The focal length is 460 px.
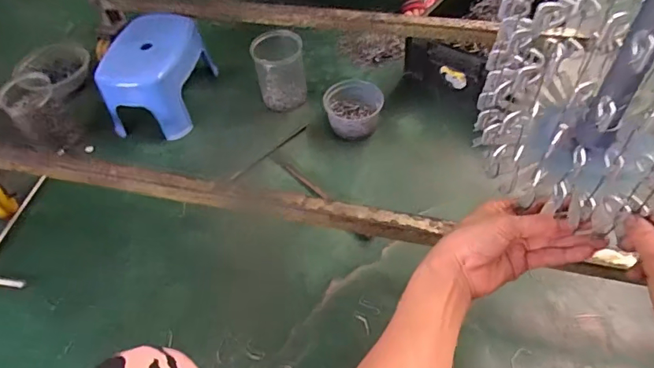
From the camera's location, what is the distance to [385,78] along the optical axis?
1.064 m

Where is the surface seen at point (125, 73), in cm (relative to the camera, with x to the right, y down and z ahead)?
(-40.2, -22.0, 91.3)

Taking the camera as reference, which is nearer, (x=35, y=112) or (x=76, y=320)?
(x=76, y=320)

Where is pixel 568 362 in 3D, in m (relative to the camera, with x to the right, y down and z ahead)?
(0.340, 0.251, 0.645)

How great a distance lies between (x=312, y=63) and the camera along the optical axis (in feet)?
3.706

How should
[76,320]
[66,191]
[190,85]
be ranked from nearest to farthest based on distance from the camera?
[76,320]
[66,191]
[190,85]

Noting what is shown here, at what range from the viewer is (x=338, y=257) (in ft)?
2.492

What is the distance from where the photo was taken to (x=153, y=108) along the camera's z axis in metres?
0.927

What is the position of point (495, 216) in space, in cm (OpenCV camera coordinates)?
(14.5, 2.8, 39.6)

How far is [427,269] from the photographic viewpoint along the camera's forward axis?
380mm

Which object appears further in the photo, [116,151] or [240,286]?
[116,151]

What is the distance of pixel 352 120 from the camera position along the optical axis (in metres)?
0.917

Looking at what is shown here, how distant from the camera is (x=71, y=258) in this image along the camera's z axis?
795 mm

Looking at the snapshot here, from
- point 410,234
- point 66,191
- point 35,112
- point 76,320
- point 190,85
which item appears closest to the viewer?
point 410,234

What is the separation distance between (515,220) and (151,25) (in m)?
0.885

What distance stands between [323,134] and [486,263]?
628mm

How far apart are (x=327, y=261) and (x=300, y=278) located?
0.170 feet

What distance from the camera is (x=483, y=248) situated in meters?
0.384

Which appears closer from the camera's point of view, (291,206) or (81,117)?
(291,206)

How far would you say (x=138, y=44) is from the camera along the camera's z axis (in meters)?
0.963

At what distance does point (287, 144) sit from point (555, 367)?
0.603 metres

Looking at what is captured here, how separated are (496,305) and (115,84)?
2.617 feet

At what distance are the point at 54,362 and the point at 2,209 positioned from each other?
13.45 inches
